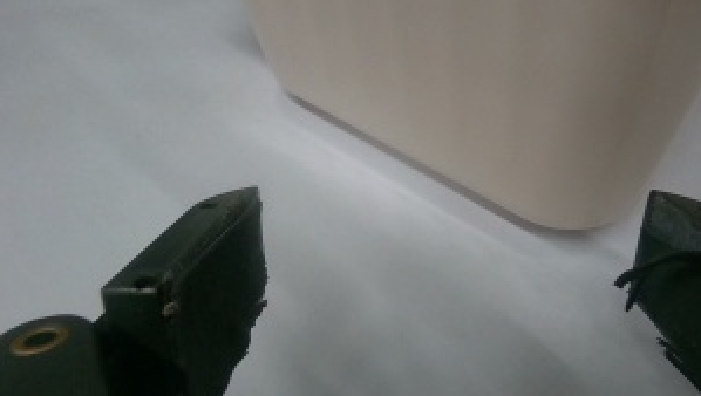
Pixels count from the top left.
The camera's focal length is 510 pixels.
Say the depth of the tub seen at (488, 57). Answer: ~10.6 cm.
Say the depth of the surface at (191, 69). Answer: ~20.9 cm.
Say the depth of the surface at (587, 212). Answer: ~12.2 cm.
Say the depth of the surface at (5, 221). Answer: ~16.5 cm.
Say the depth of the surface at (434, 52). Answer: ~11.7 cm.
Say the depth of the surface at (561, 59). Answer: ~9.3 cm.
